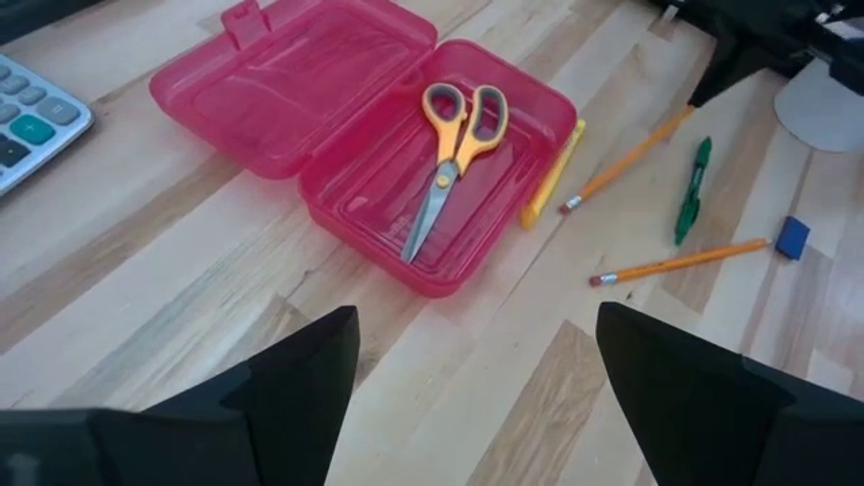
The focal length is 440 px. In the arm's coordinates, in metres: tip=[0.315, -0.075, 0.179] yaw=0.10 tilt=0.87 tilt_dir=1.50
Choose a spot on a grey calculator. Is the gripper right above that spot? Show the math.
Grey calculator: pixel (46, 119)
Where the gripper would land: (393, 419)
Error right in the image ~ -0.261 m
Error up in the image ~ 0.194 m
Image right, in the arm's axes = (cos(yaw), sin(yaw)) = (cos(0.10), sin(0.10)) = (0.995, 0.100)
Image up, in the arm's axes = (-sin(yaw), cos(yaw)) = (-0.100, 0.995)
Move = error right * image right + error up * image up = -0.261 * (0.995, 0.100) + 0.194 * (-0.100, 0.995) = (-0.279, 0.167) m
Target = tip + move = (0.315, -0.075) + (-0.279, 0.167) = (0.036, 0.092) m
Length of the move = sqrt((-0.279)**2 + 0.167**2) = 0.325 m
Lined up (within 0.02 m)? 0.325 >= 0.02, so no
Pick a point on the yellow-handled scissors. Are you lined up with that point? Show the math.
Yellow-handled scissors: pixel (481, 141)
Where the gripper would land: (393, 419)
Error right in the image ~ 0.062 m
Error up in the image ~ 0.223 m
Image right, in the arm's axes = (cos(yaw), sin(yaw)) = (cos(0.10), sin(0.10)) = (0.995, 0.100)
Image up, in the arm's axes = (-sin(yaw), cos(yaw)) = (-0.100, 0.995)
Move = error right * image right + error up * image up = 0.062 * (0.995, 0.100) + 0.223 * (-0.100, 0.995) = (0.039, 0.228) m
Target = tip + move = (0.315, -0.075) + (0.039, 0.228) = (0.354, 0.153) m
Length of the move = sqrt(0.039**2 + 0.228**2) = 0.231 m
Lined up (within 0.02 m)? 0.231 >= 0.02, so no
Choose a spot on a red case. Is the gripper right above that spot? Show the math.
Red case: pixel (294, 92)
Where the gripper would land: (393, 419)
Error right in the image ~ -0.099 m
Error up in the image ~ 0.258 m
Image right, in the arm's axes = (cos(yaw), sin(yaw)) = (cos(0.10), sin(0.10)) = (0.995, 0.100)
Image up, in the arm's axes = (-sin(yaw), cos(yaw)) = (-0.100, 0.995)
Move = error right * image right + error up * image up = -0.099 * (0.995, 0.100) + 0.258 * (-0.100, 0.995) = (-0.124, 0.247) m
Target = tip + move = (0.315, -0.075) + (-0.124, 0.247) = (0.191, 0.172) m
Length of the move = sqrt((-0.124)**2 + 0.247**2) = 0.276 m
Lined up (within 0.02 m)? 0.276 >= 0.02, so no
